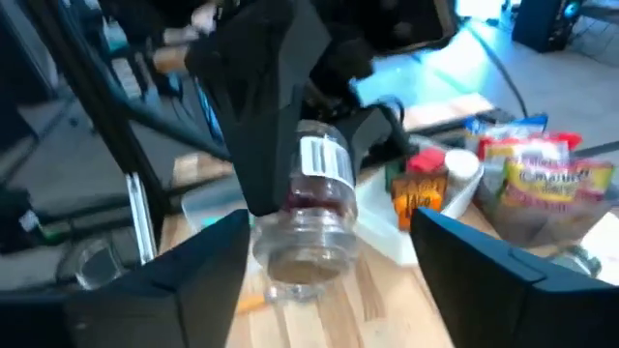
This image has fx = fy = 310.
depth order pixel <55, 47> vs pixel <580, 87> - farther ... Pixel <580, 87>
depth order pixel <23, 279> vs pixel <117, 118> - farther ... Pixel <23, 279>
depth order pixel <537, 167> vs pixel <261, 233> - farther ... Pixel <537, 167>
